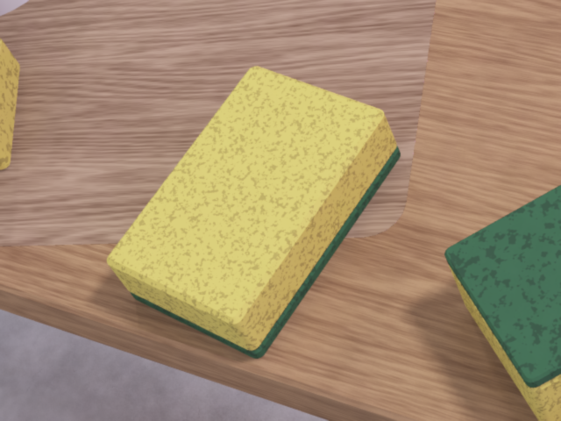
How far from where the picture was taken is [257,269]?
556 millimetres

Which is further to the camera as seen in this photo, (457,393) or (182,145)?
(182,145)

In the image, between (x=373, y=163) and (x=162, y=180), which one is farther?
(x=162, y=180)

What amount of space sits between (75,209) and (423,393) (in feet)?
0.641

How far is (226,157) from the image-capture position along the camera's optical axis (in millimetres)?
594

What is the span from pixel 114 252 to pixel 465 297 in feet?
0.485

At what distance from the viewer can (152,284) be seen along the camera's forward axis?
57.0 centimetres

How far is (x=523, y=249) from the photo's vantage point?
51.5 cm

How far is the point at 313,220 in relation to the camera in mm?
565

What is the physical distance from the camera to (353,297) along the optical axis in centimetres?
57.3

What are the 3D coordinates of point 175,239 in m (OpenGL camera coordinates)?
(-0.043, -0.012, -0.577)

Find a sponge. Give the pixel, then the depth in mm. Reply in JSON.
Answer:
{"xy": [256, 209], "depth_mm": 573}

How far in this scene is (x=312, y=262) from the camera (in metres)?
0.575

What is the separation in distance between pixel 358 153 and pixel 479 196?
0.053 meters

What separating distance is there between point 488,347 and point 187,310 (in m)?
0.120

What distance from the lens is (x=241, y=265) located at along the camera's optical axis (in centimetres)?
56.0

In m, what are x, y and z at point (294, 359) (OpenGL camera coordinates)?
(0.006, -0.059, -0.565)

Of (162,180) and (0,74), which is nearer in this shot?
(162,180)
